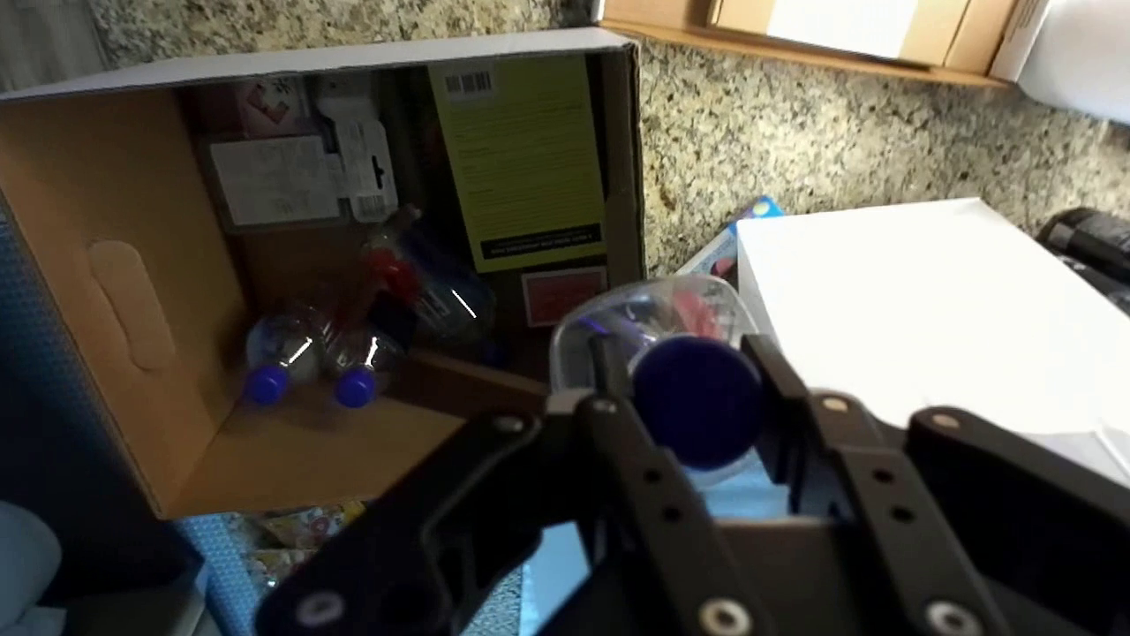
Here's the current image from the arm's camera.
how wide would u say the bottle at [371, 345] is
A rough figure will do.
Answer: 0.06 metres
